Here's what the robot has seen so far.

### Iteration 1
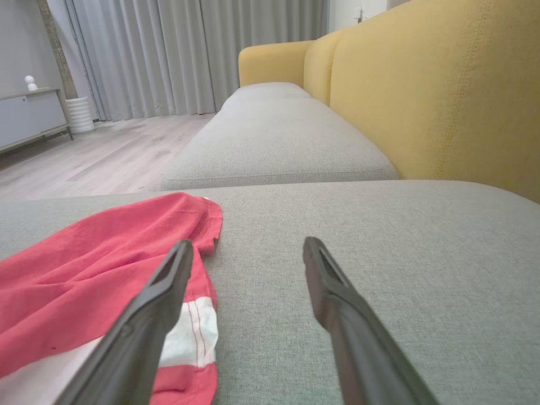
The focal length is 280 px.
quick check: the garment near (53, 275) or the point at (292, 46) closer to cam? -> The garment near (53, 275).
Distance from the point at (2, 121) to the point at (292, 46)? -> Approx. 2.46m.
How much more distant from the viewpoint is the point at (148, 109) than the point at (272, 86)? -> Approx. 1.49m.

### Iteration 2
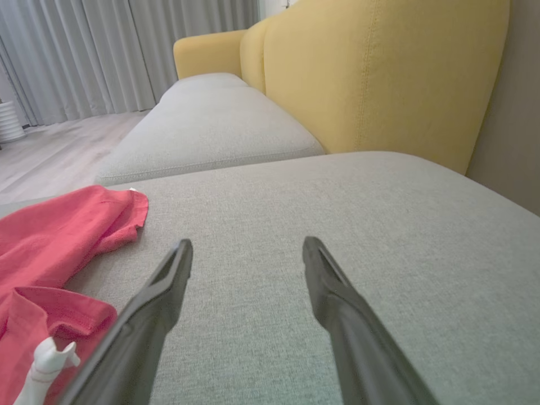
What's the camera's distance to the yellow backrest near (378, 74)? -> Approx. 0.56m.
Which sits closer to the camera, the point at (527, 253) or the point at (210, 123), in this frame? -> The point at (527, 253).
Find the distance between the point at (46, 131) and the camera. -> Approx. 2.87m.
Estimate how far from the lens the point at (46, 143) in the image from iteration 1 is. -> Approx. 2.69m.
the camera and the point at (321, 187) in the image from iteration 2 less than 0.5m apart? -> Yes.
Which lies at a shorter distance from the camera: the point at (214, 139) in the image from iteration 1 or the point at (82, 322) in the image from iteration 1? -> The point at (82, 322) in the image from iteration 1.
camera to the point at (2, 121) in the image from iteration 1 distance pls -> Approx. 1.91m.
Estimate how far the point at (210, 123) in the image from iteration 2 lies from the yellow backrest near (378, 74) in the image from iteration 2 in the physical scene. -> Approx. 0.42m.
